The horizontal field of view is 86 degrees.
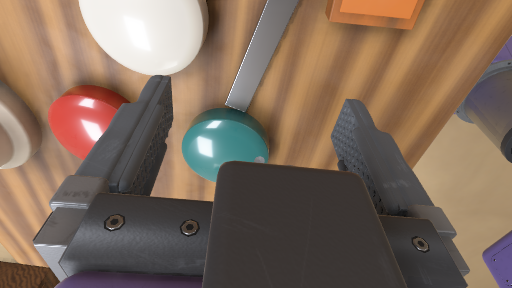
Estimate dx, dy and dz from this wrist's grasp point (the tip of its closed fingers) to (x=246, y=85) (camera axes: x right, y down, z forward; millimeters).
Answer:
(-12, -50, 172)

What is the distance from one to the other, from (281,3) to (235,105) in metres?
0.130

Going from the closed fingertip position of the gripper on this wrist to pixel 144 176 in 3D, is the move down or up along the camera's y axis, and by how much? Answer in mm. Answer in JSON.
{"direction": "down", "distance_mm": 34}

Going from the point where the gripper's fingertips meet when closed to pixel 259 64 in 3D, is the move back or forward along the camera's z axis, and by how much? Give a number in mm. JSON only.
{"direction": "forward", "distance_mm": 154}

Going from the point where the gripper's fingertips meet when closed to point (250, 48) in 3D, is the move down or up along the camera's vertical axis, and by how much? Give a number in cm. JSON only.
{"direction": "up", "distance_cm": 8.4}

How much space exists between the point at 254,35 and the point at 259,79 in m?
0.051

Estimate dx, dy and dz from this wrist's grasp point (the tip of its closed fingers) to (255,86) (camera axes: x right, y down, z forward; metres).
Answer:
(-0.001, -0.049, 0.172)

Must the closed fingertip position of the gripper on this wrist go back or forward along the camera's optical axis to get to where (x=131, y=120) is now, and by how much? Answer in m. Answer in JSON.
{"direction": "back", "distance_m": 0.047}

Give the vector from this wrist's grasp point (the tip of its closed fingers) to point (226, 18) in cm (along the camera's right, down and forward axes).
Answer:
(-3.2, -11.2, 13.1)

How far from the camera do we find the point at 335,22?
0.283m

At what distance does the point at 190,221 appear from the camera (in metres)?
0.068

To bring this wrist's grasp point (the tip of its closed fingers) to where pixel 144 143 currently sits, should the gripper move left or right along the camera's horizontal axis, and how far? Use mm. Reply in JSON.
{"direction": "left", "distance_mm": 43}

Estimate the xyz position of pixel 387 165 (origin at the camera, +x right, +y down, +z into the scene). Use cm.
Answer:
(5.4, 0.9, 11.2)

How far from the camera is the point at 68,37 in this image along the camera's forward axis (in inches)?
12.30

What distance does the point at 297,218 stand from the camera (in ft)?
0.156

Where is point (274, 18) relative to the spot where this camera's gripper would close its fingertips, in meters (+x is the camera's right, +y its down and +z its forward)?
(0.018, -0.107, 0.121)

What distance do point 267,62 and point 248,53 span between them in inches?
0.92

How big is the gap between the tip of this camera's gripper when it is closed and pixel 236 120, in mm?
185

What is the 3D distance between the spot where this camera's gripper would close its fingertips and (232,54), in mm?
178

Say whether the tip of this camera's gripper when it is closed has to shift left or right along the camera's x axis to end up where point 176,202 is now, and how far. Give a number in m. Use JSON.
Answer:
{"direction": "left", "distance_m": 0.022}
